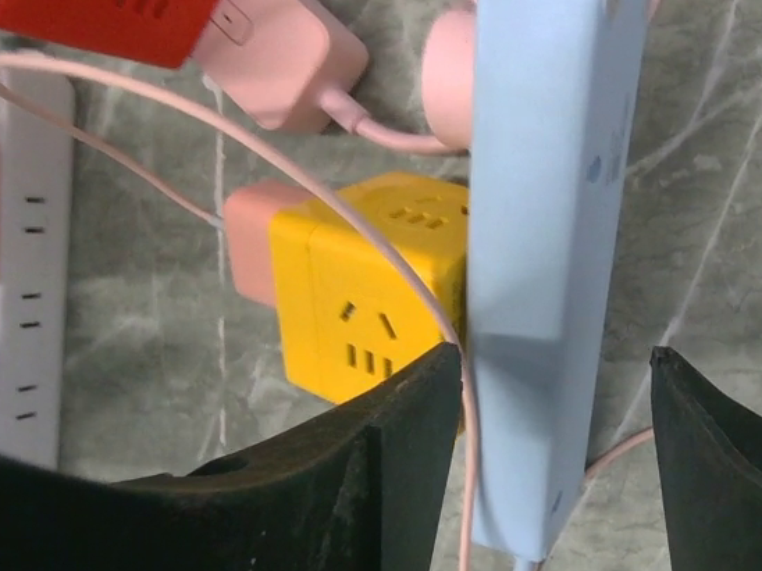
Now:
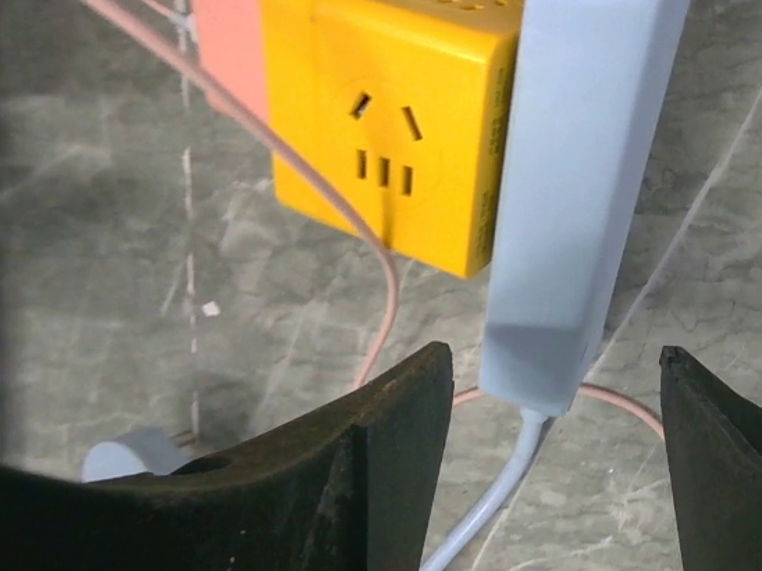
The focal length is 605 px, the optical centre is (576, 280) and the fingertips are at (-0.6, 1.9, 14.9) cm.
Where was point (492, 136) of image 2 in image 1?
[453, 334]
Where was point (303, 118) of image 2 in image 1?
[305, 319]
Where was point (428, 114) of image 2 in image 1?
[400, 320]
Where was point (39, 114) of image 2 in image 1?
[103, 293]
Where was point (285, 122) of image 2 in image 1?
[291, 323]
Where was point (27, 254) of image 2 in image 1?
[85, 412]
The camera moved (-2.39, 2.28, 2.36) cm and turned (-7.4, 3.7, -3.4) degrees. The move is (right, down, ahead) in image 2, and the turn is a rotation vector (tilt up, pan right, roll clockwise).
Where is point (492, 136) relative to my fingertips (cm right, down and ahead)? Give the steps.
In image 1: (453, 334)
Lens distortion: small
Corrected for the turn = (453, 334) rotated by (7.4, -3.7, 3.4) degrees = (411, 247)
Parallax in y = 247 - 136 = 111 px
Pixels from centre = 247 - 280 = -33 px
Depth = (focal length * move down - pixels from centre * move ahead) / parallax = (605 * 2.28 - (-33) * 2.36) / 111 = (1379.4 - (-77.88)) / 111 = 1457.28 / 111 = 13.1 cm
Right of the camera = (x - centre x) * depth / focal length = (492 - 576) * 13.1 / 605 = -1.8 cm
Down from the camera = (y - centre y) * depth / focal length = (136 - 280) * 13.1 / 605 = -3.1 cm
From the fingertips = (right, down, depth) - fingertips = (-1.8, -3.1, 13.1) - (-0.6, 1.9, 14.9) = (-1.2, -5.0, -1.8) cm
Between the fingers? no
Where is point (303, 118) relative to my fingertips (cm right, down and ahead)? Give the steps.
In image 1: (305, 319)
Lens distortion: small
Corrected for the turn = (305, 319) rotated by (7.4, -3.7, 3.4) degrees = (257, 223)
Parallax in y = 223 - 118 = 105 px
Pixels from centre = 223 - 280 = -57 px
Depth = (focal length * move down - pixels from centre * move ahead) / parallax = (605 * 2.28 - (-57) * 2.36) / 105 = (1379.4 - (-134.52)) / 105 = 1513.92 / 105 = 14.4 cm
Right of the camera = (x - centre x) * depth / focal length = (303 - 576) * 14.4 / 605 = -6.5 cm
Down from the camera = (y - centre y) * depth / focal length = (118 - 280) * 14.4 / 605 = -3.9 cm
From the fingertips = (right, down, depth) - fingertips = (-6.5, -3.9, 14.4) - (-0.6, 1.9, 14.9) = (-5.9, -5.8, -0.5) cm
Between the fingers? no
